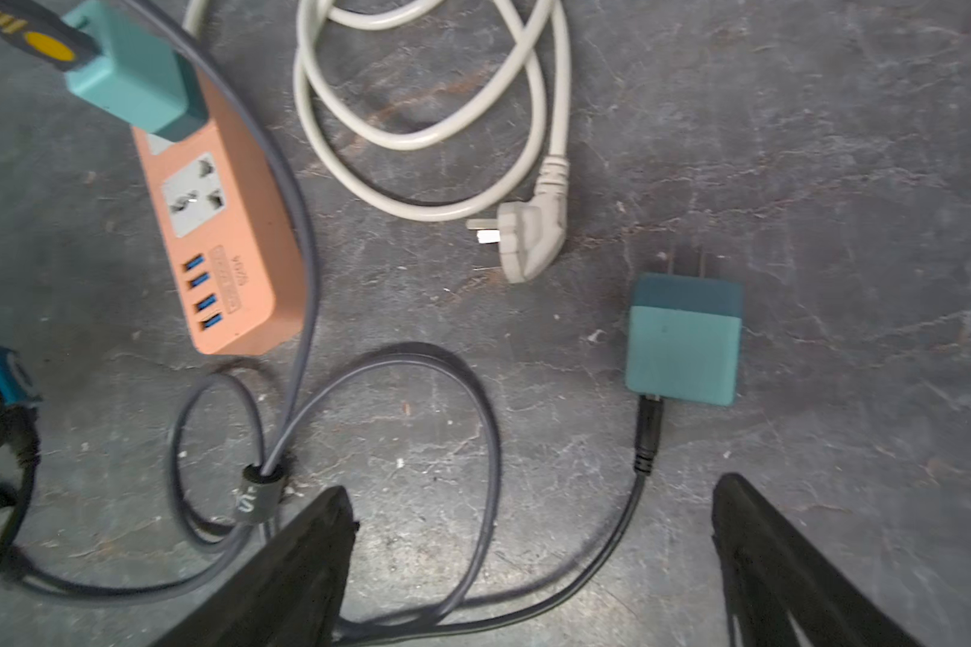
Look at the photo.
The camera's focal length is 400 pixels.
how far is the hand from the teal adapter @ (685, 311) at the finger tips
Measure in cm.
9.9 cm
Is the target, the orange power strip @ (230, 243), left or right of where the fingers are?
left
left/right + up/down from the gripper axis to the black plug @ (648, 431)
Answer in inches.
right 2.1 in and down 1.7 in
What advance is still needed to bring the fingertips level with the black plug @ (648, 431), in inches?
2.7 in
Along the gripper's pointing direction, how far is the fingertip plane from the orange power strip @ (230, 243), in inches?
5.0 in
